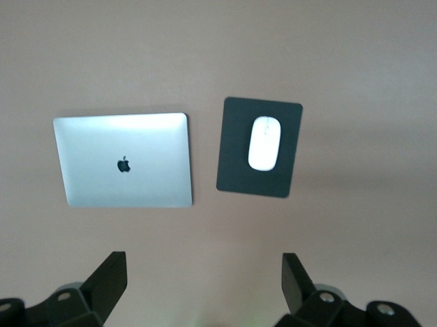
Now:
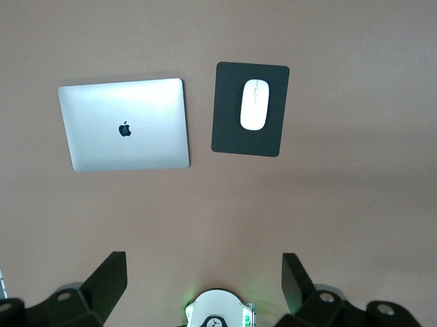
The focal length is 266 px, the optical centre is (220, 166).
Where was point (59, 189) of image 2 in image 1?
[51, 223]
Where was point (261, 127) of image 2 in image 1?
[271, 167]
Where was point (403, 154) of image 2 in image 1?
[424, 199]
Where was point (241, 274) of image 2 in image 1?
[244, 318]
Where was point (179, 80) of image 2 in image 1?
[183, 114]
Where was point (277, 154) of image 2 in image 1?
[287, 196]
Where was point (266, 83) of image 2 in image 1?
[277, 121]
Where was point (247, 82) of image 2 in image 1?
[256, 119]
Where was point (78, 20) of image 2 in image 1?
[77, 49]
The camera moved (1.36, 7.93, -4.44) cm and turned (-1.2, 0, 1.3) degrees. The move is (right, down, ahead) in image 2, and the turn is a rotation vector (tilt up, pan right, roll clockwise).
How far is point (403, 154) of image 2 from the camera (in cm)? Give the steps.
Same point in image 1: (424, 199)
Lens distortion: small
Without the rotation = (424, 199) rotated by (1.2, 0, -1.3) degrees = (424, 189)
Parallax in y = 189 - 154 = 35 px
Pixels from centre = 189 - 166 = 23 px
Depth = (focal length * move down - pixels from centre * move ahead) / parallax = (266 * 7.93 - 23 * (-4.44)) / 35 = (2109.38 - (-102.12)) / 35 = 2211.5 / 35 = 63.2 cm
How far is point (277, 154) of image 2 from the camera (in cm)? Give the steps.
Same point in image 1: (287, 196)
Lens distortion: small
Without the rotation = (287, 196) rotated by (1.2, 0, -1.3) degrees = (287, 189)
Parallax in y = 189 - 154 = 35 px
Pixels from centre = 189 - 166 = 23 px
Depth = (focal length * move down - pixels from centre * move ahead) / parallax = (266 * 7.93 - 23 * (-4.44)) / 35 = (2109.38 - (-102.12)) / 35 = 2211.5 / 35 = 63.2 cm
